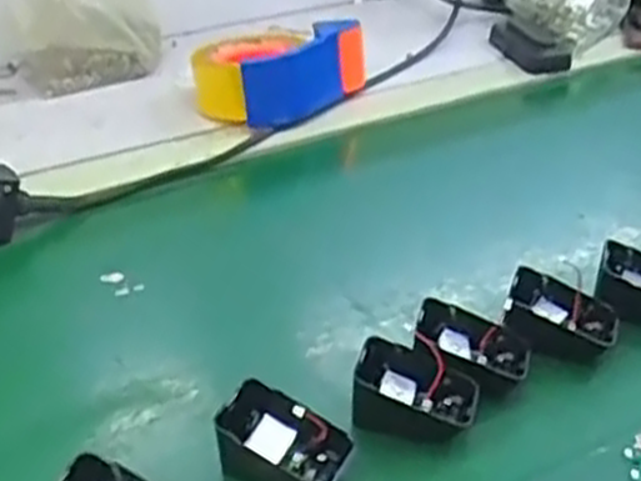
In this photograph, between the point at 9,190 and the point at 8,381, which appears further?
the point at 8,381

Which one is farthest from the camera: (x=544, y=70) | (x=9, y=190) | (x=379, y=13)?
(x=379, y=13)

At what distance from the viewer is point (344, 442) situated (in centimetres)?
50.3

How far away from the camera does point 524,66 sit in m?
0.975

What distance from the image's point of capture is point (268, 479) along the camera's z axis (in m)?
0.482

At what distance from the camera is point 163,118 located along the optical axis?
35.42 inches

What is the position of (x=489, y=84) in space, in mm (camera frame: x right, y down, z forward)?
(164, -152, 941)

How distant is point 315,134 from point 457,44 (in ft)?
0.956

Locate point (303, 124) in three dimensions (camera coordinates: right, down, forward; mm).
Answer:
(-16, -103, 857)

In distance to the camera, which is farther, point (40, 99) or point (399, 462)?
point (40, 99)

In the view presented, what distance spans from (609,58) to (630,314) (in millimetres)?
472

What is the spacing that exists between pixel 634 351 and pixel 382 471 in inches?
7.61

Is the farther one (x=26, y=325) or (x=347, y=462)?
(x=26, y=325)

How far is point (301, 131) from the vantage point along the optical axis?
857 mm

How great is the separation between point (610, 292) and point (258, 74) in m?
0.361

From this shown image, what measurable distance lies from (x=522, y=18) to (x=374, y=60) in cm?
23.7

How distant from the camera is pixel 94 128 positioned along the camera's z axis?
86.4 centimetres

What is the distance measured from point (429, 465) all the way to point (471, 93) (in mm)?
496

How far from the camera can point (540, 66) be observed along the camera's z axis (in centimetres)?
98.5

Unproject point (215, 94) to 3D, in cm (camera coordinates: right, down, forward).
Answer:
(-9.2, -12.8, 85.0)

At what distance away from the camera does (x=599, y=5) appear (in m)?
1.036

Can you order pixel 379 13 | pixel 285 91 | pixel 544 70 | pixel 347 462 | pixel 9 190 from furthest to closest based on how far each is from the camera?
pixel 379 13 > pixel 544 70 > pixel 285 91 > pixel 9 190 > pixel 347 462

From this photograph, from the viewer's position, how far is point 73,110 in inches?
34.80
